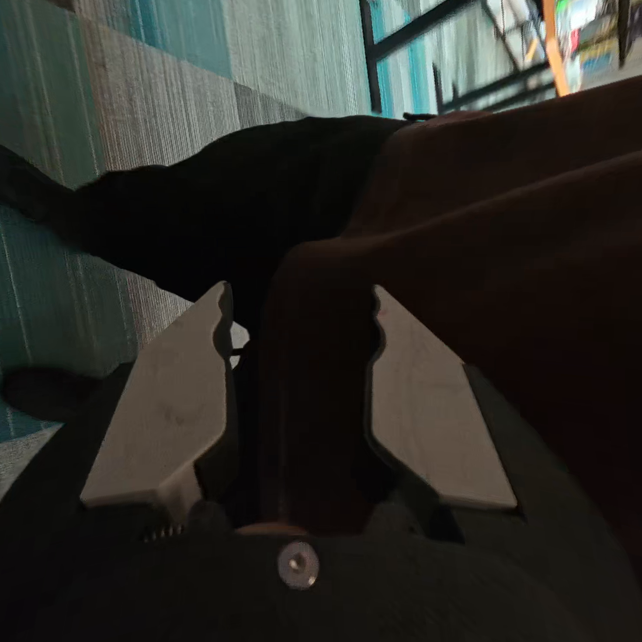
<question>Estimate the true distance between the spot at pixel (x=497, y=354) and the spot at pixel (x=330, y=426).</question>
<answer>Around 8.5 centimeters.</answer>
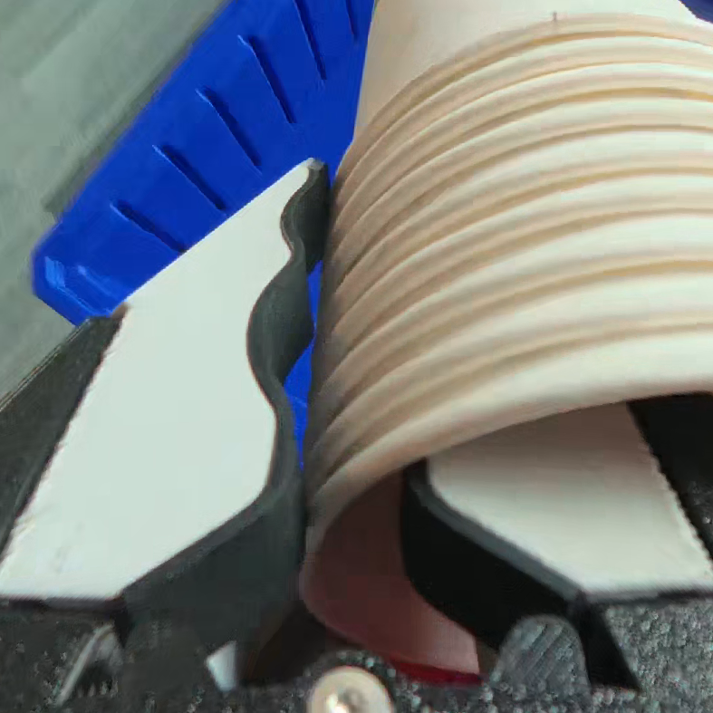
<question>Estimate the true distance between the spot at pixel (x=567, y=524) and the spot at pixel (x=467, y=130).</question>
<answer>Around 4.9 centimeters.</answer>
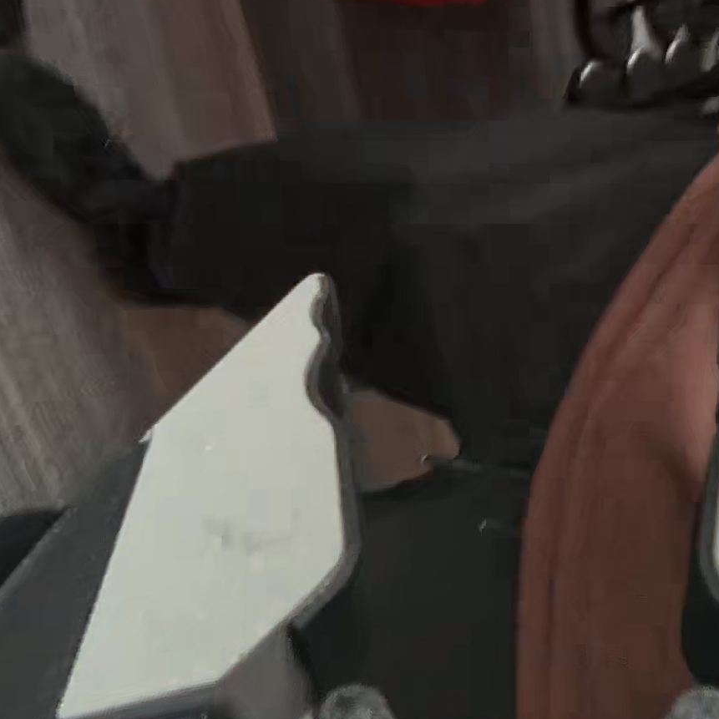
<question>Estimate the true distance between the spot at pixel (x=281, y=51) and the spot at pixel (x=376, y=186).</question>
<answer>Around 71.5 centimeters.</answer>
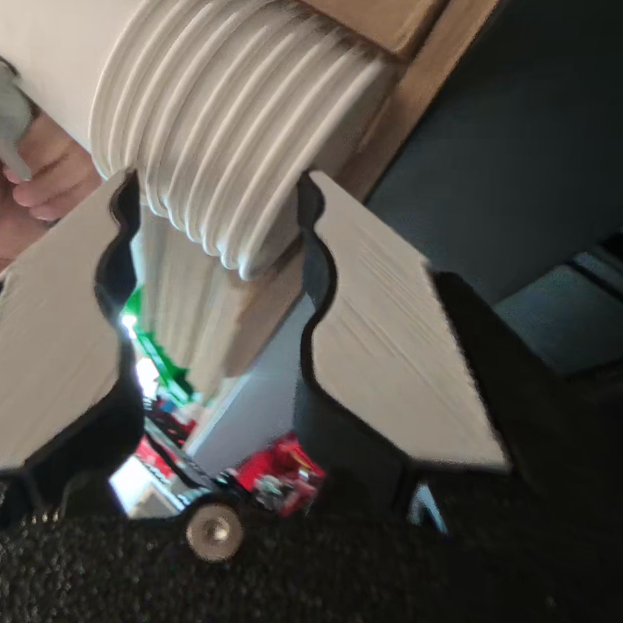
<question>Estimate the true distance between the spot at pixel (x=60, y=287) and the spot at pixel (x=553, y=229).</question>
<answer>Around 12.3 centimeters.</answer>
